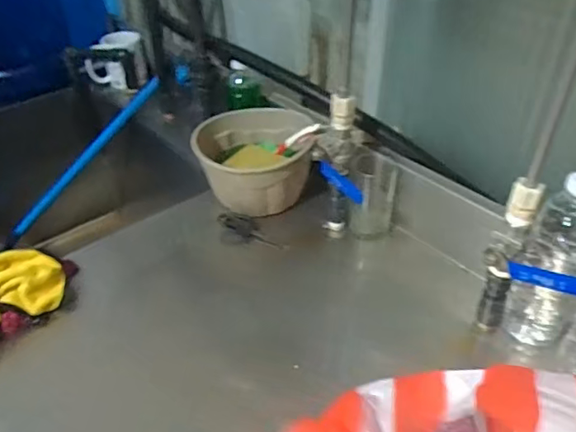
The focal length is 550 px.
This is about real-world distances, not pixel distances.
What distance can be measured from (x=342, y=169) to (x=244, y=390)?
411 millimetres

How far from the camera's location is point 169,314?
84.4cm

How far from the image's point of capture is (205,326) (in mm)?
882

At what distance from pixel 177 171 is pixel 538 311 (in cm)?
103.3

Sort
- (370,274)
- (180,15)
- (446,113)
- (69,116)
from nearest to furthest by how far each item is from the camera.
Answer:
(446,113) < (370,274) < (180,15) < (69,116)

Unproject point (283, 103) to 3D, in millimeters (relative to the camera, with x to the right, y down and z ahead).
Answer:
(-7, -182, 894)

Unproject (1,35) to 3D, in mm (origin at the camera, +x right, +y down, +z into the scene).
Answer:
(-559, -351, 1075)

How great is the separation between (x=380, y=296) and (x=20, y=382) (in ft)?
1.641

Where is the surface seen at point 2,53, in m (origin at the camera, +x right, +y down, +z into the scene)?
(-0.564, -0.322, 1.089)

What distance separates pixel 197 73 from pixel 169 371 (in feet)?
1.568

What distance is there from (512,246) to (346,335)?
402 millimetres

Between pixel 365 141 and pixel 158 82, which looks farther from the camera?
pixel 158 82

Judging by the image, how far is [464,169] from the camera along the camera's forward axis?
2.456 feet

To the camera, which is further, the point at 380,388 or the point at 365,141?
the point at 365,141

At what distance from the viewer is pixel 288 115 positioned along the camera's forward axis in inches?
34.66

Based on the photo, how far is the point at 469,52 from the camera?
2.275 feet

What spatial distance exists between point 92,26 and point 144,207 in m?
0.457

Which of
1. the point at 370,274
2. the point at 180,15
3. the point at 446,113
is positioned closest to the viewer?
the point at 446,113

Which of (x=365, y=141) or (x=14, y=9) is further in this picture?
(x=14, y=9)

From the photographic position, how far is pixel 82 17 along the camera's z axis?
1.225 meters

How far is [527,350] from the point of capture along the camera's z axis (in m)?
0.638

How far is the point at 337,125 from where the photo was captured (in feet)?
2.269

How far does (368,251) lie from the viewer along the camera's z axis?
827 millimetres
